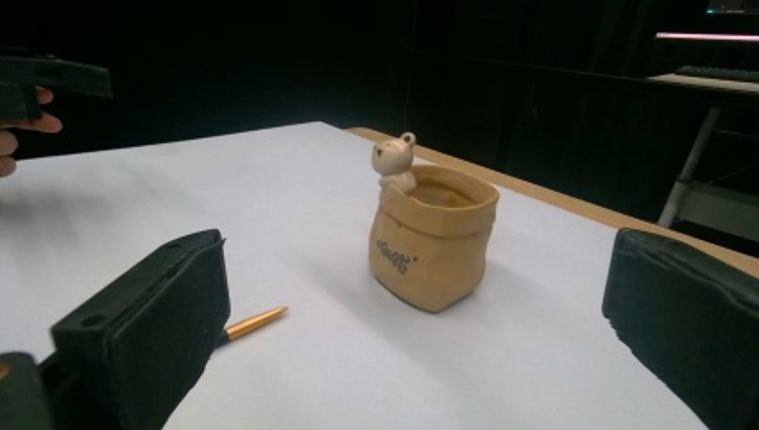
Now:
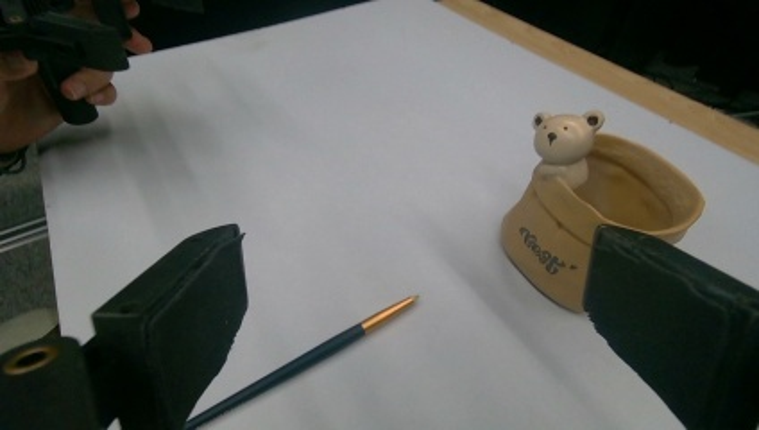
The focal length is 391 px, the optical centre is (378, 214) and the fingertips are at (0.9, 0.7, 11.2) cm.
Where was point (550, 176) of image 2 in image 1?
[385, 185]
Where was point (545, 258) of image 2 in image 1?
[395, 260]
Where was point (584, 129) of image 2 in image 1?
[402, 145]
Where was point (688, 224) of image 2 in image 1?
[490, 202]
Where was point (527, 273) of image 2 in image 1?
[389, 284]
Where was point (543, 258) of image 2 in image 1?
[394, 261]
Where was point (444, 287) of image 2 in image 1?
[314, 302]
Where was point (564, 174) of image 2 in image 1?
[395, 181]
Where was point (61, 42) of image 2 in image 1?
out of view
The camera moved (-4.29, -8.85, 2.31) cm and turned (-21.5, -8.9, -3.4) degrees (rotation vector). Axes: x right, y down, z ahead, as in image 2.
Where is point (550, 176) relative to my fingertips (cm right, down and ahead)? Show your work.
Match in image 1: (385, 185)
Lens distortion: small
With the camera's turn undone = (385, 185) rotated by (21.5, 8.9, 3.4) degrees = (458, 26)
Parallax in y = 26 - 176 = -150 px
Pixels from centre = 26 - 214 = -188 px
Depth = (focal length * move down - pixels from centre * move ahead) / parallax = (391 * (-8.85) - (-188) * 2.31) / (-150) = (-3460.35 - (-434.28)) / (-150) = -3026.07 / (-150) = 20.2 cm
Right of the camera = (x - centre x) * depth / focal length = (550 - 378) * 20.2 / 391 = 8.9 cm
Down from the camera = (y - centre y) * depth / focal length = (176 - 214) * 20.2 / 391 = -2.0 cm
Offset = (right, down, depth) - fingertips = (8.9, -2.0, 20.2) - (0.9, 0.7, 11.2) = (8.0, -2.7, 9.0) cm
Is that point where the fingertips would close? no
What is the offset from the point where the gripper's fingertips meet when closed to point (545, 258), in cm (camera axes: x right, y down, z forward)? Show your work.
Match in image 1: (395, 260)
Lens distortion: small
With the camera's turn undone = (395, 260) rotated by (21.5, 8.9, 3.4) degrees = (460, 113)
Parallax in y = 113 - 258 = -145 px
Pixels from centre = 113 - 214 = -101 px
Depth = (focal length * move down - pixels from centre * move ahead) / parallax = (391 * (-8.85) - (-101) * 2.31) / (-145) = (-3460.35 - (-233.31)) / (-145) = -3227.04 / (-145) = 22.3 cm
Right of the camera = (x - centre x) * depth / focal length = (545 - 378) * 22.3 / 391 = 9.5 cm
Down from the camera = (y - centre y) * depth / focal length = (258 - 214) * 22.3 / 391 = 2.5 cm
Offset = (right, down, depth) - fingertips = (9.5, 2.5, 22.3) - (0.9, 0.7, 11.2) = (8.6, 1.8, 11.1) cm
Is that point where the fingertips would close? no
